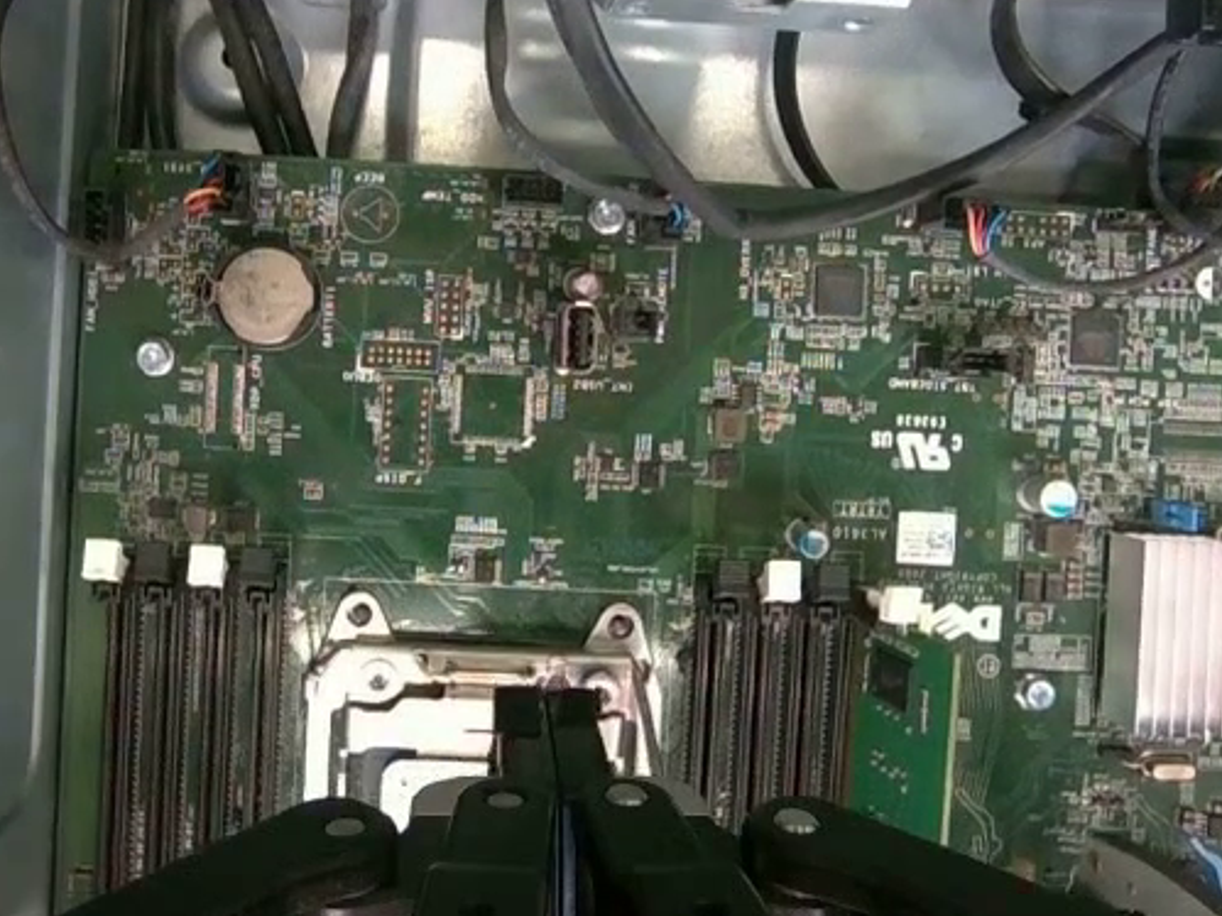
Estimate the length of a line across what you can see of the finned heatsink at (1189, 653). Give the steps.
Actual span ≈ 4.3 cm
Edges: (1188, 739), (1192, 536)
Span in the image = √((1192 - 1188)² + (739 - 536)²) = 203 px
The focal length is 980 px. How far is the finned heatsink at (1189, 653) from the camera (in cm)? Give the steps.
Distance from the camera = focal length · actual span / span in the image = 980 · 4.3 / 203 = 20.8 cm
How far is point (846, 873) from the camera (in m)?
0.10
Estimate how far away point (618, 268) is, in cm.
21.0
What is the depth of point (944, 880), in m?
0.10
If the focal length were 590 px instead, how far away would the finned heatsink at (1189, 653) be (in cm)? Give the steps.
Distance from the camera = focal length · actual span / span in the image = 590 · 4.3 / 203 = 12.5 cm
